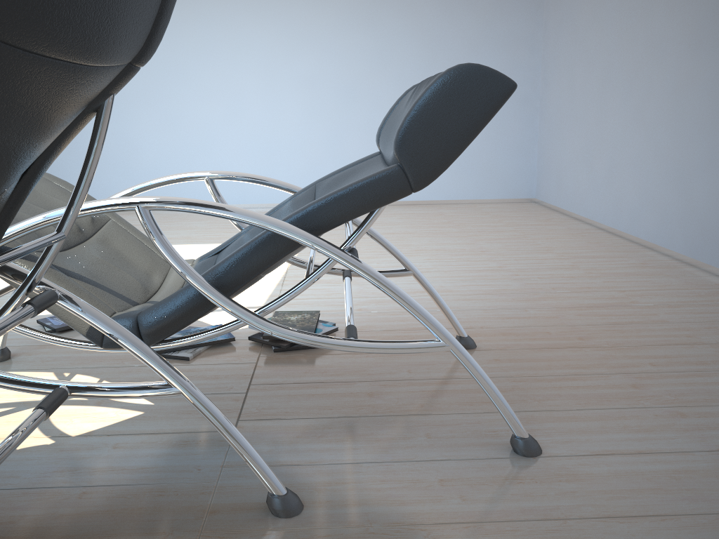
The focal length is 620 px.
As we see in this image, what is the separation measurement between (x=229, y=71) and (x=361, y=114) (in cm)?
133

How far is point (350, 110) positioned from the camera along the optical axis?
6.08 m

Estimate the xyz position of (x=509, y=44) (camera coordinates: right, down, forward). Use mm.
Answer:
(1443, -2166, 5994)

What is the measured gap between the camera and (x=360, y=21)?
5.90m

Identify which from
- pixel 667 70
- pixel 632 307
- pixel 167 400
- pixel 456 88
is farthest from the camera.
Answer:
pixel 667 70

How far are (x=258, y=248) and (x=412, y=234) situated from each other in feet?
10.6

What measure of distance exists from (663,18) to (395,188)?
3226 mm

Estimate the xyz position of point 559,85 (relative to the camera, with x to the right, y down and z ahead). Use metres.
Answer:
(1.79, -1.65, 5.57)

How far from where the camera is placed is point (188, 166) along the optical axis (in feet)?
20.2

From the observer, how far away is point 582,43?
5038 mm

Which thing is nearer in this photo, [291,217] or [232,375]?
[291,217]

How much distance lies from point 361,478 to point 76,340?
781mm

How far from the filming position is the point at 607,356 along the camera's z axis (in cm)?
222

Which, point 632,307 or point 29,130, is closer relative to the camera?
point 29,130

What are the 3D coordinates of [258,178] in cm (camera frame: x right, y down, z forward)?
(-35, -31, 215)

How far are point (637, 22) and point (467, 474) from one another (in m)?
3.72

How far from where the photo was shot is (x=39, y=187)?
195cm

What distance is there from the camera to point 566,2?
5351 millimetres

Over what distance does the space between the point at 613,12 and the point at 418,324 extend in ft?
10.5

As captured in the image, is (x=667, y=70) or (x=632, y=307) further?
(x=667, y=70)

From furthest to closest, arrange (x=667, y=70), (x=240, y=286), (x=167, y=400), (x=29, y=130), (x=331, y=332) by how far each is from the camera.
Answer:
(x=667, y=70), (x=331, y=332), (x=167, y=400), (x=240, y=286), (x=29, y=130)

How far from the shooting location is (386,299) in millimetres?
2973

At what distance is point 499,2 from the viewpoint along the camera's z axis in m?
5.91
